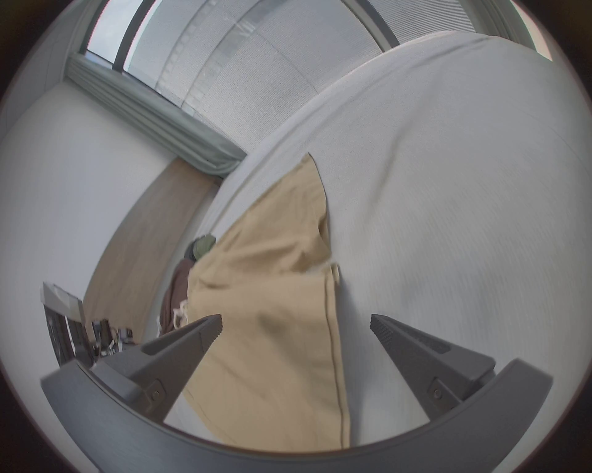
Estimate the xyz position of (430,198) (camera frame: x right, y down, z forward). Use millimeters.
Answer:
(108, -30, 102)

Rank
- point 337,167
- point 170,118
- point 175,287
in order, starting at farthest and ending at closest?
point 170,118 → point 175,287 → point 337,167

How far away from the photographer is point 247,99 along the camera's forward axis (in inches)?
34.79

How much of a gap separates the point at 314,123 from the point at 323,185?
12.49 inches

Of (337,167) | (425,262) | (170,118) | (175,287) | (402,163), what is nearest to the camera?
(425,262)

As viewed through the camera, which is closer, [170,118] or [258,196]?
[258,196]

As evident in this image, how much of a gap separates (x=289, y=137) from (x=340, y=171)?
1.329ft

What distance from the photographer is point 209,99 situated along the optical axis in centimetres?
85.7

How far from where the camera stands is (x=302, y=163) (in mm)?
302

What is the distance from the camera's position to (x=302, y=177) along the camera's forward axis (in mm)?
270

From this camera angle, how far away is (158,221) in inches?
33.07

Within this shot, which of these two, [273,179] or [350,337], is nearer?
[350,337]

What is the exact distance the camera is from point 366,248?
12.8cm

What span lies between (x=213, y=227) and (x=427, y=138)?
2.290 feet

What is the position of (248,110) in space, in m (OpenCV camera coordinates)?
(-0.343, -0.921, 0.948)

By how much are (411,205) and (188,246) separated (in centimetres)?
71.9

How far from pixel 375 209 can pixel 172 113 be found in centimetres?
147.4

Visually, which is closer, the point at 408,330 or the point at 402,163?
the point at 408,330

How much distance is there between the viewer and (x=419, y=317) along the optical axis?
7.6cm

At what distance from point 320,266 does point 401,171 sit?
0.125m

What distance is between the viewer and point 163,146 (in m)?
0.970

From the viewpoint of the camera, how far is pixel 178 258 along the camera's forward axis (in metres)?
0.881

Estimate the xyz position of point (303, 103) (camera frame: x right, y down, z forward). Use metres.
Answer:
(0.058, -0.926, 0.912)
